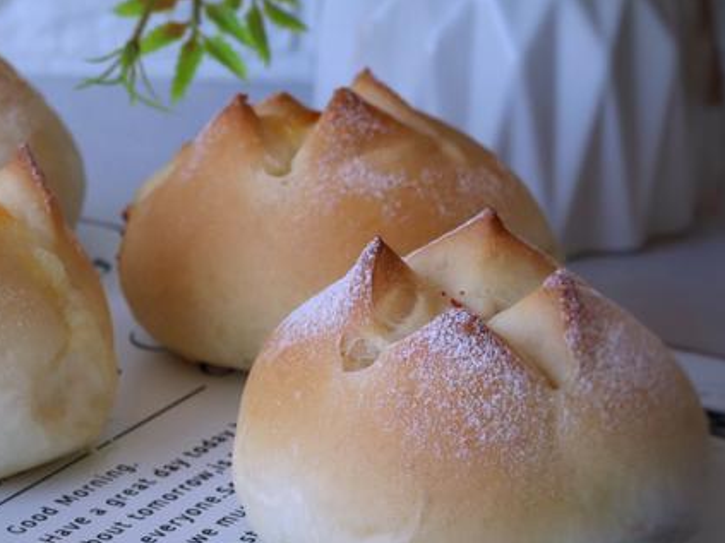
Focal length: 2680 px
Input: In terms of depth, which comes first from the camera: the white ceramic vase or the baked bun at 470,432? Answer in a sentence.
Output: Between the white ceramic vase and the baked bun at 470,432, the lens is nearest to the baked bun.
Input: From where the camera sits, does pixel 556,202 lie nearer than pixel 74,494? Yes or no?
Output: no
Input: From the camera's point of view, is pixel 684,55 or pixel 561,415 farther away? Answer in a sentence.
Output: Comparing how far pixel 561,415 and pixel 684,55 are from the camera, the farther is pixel 684,55.
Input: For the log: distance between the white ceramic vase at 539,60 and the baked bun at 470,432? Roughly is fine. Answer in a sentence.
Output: The straight-line distance between the white ceramic vase at 539,60 and the baked bun at 470,432 is 0.23 m.
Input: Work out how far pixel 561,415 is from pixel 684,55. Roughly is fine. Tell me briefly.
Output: The straight-line distance between pixel 561,415 and pixel 684,55 is 0.25 m.
